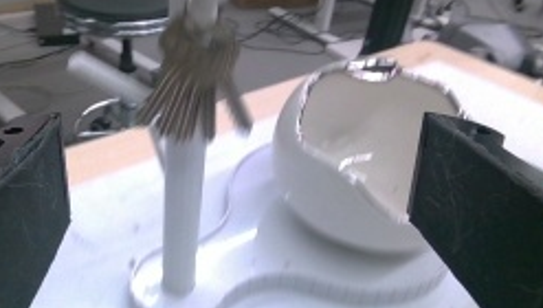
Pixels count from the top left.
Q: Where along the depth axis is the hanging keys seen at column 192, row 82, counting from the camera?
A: Around 19.7 cm.
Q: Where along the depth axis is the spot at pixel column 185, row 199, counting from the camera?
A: Around 24.2 cm.
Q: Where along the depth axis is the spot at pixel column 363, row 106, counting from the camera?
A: Around 37.4 cm.
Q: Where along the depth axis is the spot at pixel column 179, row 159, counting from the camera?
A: Around 22.6 cm.
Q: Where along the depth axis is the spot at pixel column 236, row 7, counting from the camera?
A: Around 255.5 cm.
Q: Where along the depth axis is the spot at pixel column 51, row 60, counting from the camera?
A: Around 181.7 cm.
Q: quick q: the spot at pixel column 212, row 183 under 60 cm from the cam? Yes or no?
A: Yes.
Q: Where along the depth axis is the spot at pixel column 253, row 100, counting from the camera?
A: Around 53.9 cm.
